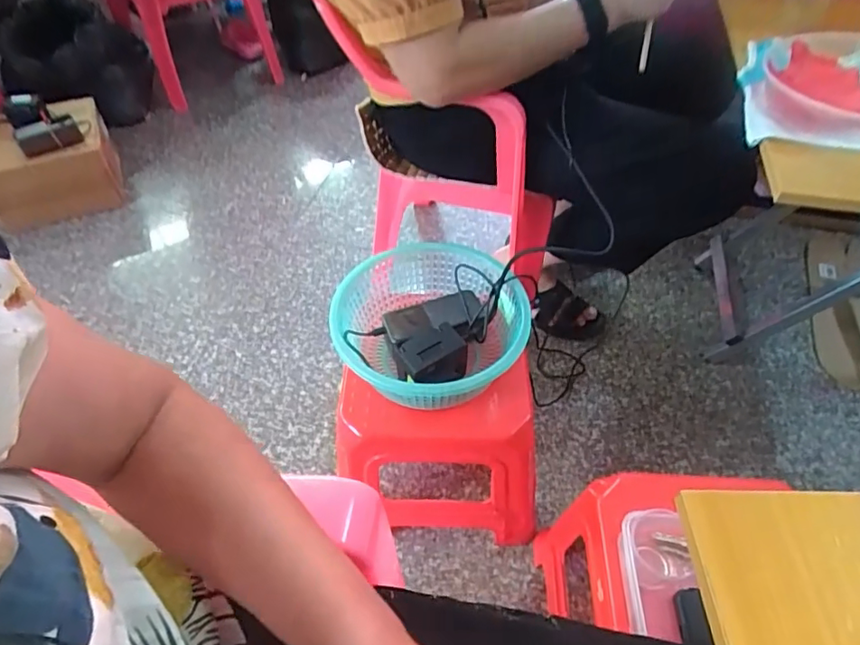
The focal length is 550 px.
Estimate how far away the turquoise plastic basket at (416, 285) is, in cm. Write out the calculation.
Opposite edges: (327, 326), (531, 326)
Physical span ≈ 26.3 cm
Span in pixels = 531 - 327 = 204 px
Depth = focal length · physical span / span in pixels = 550 · 26.3 / 204 = 70.9 cm
